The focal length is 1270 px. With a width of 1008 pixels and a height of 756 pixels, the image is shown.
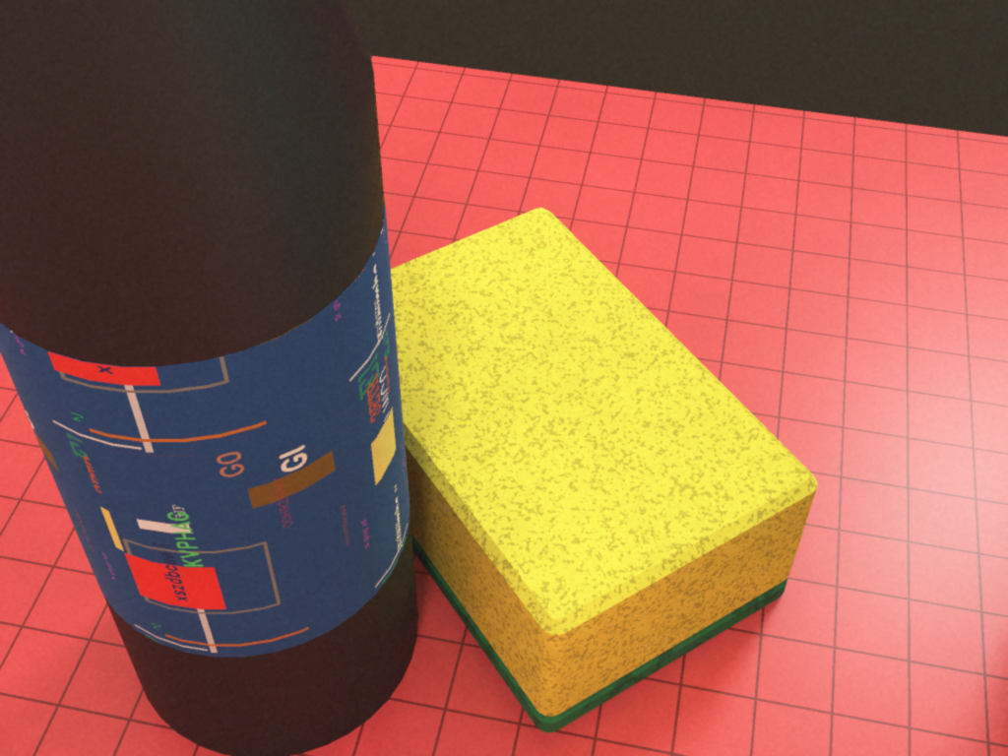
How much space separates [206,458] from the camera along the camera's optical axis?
0.592 ft

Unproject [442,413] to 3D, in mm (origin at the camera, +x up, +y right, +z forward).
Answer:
(-7, -12, 258)

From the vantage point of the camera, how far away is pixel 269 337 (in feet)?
0.55

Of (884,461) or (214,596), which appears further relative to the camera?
(884,461)

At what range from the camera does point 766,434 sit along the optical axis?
0.26 m

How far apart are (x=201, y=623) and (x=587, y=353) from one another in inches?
3.93

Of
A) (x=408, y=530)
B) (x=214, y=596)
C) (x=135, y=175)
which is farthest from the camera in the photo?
(x=408, y=530)

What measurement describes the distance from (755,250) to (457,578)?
0.14 metres

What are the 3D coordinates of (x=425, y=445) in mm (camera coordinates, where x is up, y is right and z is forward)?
(-13, -16, 252)

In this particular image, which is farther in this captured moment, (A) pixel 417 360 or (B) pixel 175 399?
(A) pixel 417 360

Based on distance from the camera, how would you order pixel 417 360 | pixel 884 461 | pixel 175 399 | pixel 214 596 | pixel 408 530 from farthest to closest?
pixel 884 461
pixel 417 360
pixel 408 530
pixel 214 596
pixel 175 399

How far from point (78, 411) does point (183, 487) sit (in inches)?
0.75

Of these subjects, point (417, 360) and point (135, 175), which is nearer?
point (135, 175)

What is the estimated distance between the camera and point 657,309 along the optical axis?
13.22 inches

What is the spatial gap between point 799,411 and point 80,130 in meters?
0.21

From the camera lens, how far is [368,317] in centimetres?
18.5

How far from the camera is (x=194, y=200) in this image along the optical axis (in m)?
0.15

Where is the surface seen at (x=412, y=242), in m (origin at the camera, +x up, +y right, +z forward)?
(0.038, -0.025, 0.353)

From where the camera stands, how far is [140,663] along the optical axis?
0.24 metres

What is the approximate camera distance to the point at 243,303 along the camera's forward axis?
0.16m

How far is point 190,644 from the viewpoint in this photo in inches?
8.64

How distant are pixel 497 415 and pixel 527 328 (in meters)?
0.03
